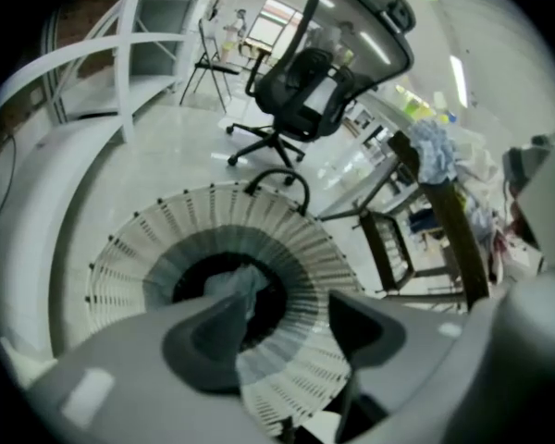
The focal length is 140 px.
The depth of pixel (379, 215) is 54.6 cm.
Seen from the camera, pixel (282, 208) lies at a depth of 26.5 cm.
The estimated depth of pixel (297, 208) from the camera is 25.5 cm.
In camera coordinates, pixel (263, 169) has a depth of 88.7 cm.
